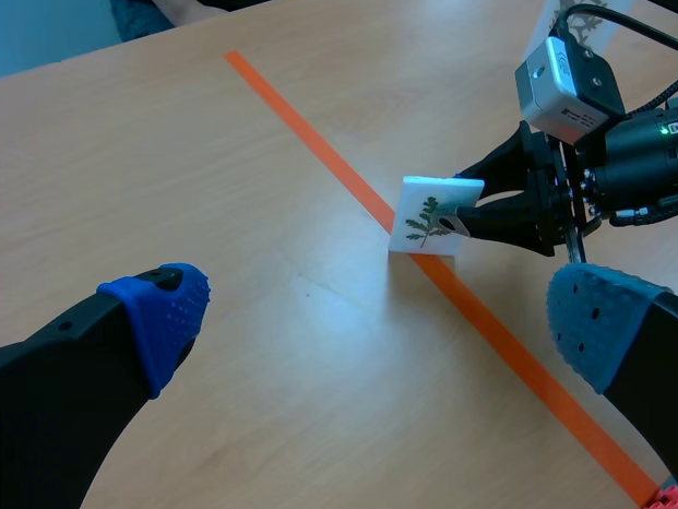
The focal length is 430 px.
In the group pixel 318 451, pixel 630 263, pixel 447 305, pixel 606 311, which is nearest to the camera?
pixel 606 311

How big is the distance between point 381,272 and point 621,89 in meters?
0.398

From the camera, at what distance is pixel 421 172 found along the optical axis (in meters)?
0.420

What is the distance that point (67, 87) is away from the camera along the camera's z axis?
494 mm

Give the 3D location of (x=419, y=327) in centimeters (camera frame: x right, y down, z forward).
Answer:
(6.1, 5.5, 32.4)

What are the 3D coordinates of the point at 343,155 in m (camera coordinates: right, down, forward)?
(0.004, -0.099, 0.432)

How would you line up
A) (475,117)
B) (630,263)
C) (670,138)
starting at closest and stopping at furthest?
(670,138), (630,263), (475,117)

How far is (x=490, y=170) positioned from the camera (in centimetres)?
30.2

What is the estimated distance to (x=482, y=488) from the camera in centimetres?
26.0

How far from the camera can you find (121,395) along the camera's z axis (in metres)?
0.084

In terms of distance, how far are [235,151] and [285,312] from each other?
7.58 inches

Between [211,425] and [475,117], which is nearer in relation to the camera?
[211,425]

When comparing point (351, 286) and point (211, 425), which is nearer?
point (211, 425)

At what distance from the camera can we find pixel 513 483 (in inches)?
10.30

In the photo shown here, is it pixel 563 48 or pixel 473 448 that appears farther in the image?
pixel 473 448

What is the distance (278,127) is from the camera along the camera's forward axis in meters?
0.457

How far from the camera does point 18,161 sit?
0.426 meters

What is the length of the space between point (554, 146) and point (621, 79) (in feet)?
1.196

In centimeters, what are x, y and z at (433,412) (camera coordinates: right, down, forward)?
(6.4, 10.7, 28.7)

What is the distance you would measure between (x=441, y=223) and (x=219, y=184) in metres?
0.214

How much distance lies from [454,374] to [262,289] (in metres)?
0.159

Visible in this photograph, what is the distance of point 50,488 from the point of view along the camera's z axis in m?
0.067

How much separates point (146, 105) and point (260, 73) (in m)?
0.134
